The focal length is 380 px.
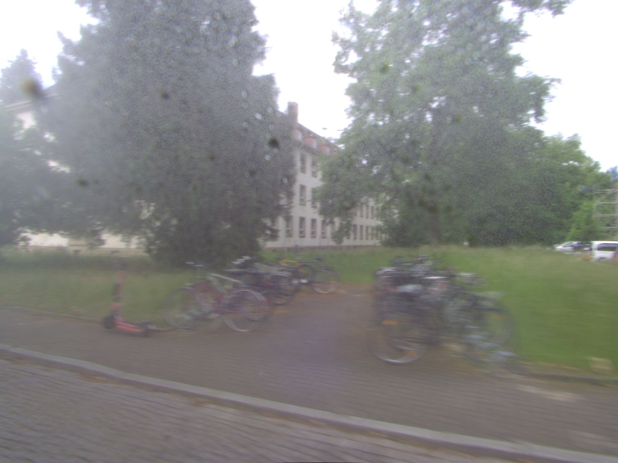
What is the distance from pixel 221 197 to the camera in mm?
12221

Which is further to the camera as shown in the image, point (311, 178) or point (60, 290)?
point (311, 178)

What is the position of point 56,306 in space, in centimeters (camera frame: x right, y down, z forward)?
(-533, 154, 812)

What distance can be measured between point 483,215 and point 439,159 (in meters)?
18.2

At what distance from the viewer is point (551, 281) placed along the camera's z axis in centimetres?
632

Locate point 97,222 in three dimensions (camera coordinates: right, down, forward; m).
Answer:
(-7.91, -0.33, 14.39)

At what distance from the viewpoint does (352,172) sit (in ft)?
94.8

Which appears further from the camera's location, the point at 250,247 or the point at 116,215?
the point at 250,247

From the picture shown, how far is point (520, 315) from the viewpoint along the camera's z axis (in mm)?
6819

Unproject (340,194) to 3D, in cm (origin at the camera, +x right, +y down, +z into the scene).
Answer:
(248, -280, 2967)

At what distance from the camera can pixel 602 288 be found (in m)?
5.56

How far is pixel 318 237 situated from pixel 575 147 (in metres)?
31.9

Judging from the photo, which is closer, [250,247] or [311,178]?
[250,247]

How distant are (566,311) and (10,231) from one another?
21259 millimetres

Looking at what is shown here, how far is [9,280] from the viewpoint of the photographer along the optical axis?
10231 millimetres

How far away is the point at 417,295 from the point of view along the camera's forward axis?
4.54 metres

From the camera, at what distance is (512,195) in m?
39.7

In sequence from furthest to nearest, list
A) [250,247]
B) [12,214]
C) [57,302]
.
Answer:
[12,214] → [250,247] → [57,302]

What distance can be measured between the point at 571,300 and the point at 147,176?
10.5 m

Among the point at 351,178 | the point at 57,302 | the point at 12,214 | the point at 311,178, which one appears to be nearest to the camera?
the point at 57,302

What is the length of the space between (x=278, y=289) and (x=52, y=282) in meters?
5.63

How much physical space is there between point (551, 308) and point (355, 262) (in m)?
14.1

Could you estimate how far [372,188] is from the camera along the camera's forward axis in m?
23.8
